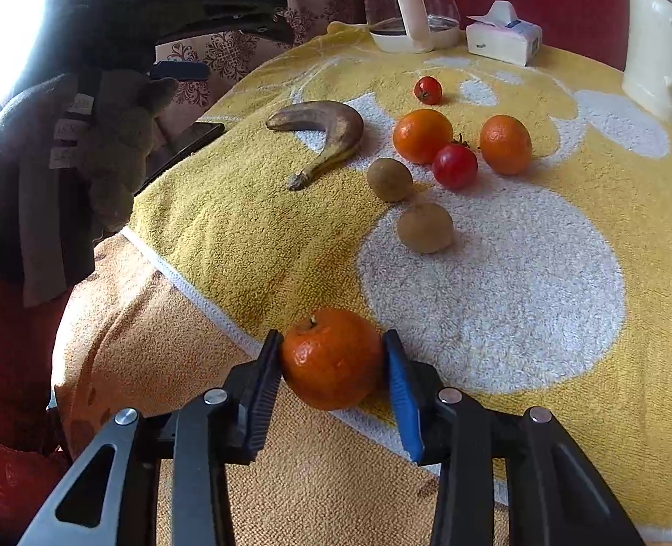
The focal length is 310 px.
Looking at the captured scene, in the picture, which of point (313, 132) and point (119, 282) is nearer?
point (119, 282)

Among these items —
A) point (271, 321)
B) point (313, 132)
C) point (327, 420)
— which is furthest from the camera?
point (313, 132)

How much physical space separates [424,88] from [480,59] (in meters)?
0.183

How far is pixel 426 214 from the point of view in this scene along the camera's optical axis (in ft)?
0.482

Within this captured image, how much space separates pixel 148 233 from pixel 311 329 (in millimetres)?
193

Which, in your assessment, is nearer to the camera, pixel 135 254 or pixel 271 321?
pixel 271 321

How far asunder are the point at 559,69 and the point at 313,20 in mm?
753

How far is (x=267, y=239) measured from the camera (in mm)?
186

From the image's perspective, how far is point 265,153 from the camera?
0.259m

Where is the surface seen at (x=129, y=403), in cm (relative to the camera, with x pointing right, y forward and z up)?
(-11.8, 13.5, -7.6)

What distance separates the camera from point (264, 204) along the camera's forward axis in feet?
0.682

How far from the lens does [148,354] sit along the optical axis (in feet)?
0.506

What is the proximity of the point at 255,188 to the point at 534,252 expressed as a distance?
19.6 cm

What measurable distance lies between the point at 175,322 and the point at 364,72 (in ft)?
1.156

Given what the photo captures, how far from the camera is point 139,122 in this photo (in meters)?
0.113

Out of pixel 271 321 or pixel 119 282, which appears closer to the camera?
pixel 271 321

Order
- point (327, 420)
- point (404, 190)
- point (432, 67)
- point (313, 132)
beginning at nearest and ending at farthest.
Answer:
point (327, 420), point (404, 190), point (313, 132), point (432, 67)

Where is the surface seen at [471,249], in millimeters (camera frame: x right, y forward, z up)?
(72, 153, 12)

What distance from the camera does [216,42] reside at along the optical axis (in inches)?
19.46

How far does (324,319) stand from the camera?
10.9 cm

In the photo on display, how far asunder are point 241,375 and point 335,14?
41.67 inches

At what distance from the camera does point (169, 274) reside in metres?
0.189

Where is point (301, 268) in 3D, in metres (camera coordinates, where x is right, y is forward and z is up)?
(-0.019, 0.167, 0.002)
